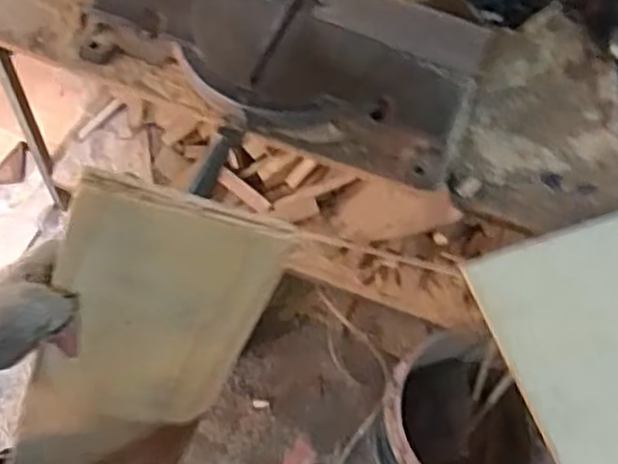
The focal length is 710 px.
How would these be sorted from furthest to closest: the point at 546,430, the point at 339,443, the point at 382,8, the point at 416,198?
the point at 339,443
the point at 416,198
the point at 382,8
the point at 546,430

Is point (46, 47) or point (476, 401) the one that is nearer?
point (46, 47)

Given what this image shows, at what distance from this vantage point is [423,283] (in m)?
1.324

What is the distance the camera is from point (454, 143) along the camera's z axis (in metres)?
0.831

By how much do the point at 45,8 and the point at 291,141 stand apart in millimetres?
360

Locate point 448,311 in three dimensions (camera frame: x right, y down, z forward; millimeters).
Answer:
(252, 146, 1334)

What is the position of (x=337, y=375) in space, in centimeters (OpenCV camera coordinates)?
(5.6, 29.6, 146.8)

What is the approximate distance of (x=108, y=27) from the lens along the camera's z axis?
82.2 centimetres

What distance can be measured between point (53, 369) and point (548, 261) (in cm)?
50.3

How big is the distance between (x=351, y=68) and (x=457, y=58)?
117mm

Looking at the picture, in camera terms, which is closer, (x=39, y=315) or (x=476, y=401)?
(x=39, y=315)

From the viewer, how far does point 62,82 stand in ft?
4.916

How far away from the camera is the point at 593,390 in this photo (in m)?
0.710

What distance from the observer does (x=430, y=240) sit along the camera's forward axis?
1.308m

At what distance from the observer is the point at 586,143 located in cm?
84.4

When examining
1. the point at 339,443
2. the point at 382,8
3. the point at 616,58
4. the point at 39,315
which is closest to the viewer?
the point at 39,315

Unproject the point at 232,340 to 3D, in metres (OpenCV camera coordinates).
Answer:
(-0.054, 0.076, 0.495)

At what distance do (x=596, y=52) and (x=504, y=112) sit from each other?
5.40 inches

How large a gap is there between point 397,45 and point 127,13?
315 millimetres

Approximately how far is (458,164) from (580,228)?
0.144 m

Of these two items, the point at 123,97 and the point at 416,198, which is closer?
the point at 416,198

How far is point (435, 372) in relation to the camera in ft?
4.283

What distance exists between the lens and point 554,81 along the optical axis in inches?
34.35
